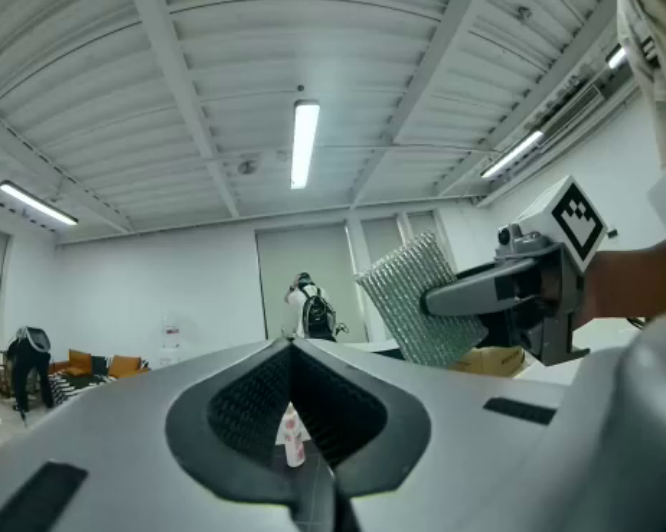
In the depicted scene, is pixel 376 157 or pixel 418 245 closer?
pixel 418 245

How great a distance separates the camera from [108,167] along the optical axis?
1.423 metres

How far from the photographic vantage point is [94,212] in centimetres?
176.2

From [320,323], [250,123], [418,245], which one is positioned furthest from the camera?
[320,323]

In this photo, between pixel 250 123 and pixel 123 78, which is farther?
pixel 250 123

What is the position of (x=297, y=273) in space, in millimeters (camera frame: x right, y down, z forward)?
(-554, 122, 3437)

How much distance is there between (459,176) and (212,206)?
410.0 cm

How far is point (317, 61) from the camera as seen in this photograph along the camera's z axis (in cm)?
119.5

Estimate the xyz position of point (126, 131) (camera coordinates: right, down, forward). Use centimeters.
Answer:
(-180.8, -116.4, 114.6)

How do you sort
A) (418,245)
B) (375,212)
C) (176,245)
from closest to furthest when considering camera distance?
(418,245) → (176,245) → (375,212)

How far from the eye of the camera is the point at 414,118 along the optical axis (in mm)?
1845

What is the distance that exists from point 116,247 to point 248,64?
145.04 inches

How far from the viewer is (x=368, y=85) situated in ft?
5.010

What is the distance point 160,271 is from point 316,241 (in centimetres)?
261.2

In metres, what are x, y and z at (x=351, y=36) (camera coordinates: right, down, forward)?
(0.221, -1.571, 1.048)

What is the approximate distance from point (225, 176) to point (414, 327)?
2629 millimetres

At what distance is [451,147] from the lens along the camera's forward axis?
8.261 ft

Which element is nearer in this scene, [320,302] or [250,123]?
[250,123]

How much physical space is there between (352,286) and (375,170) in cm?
182.7

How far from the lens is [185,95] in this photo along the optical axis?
3.194ft

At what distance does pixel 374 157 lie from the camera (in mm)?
2558

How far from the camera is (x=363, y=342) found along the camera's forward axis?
3.491 meters

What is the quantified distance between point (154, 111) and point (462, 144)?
3.763m
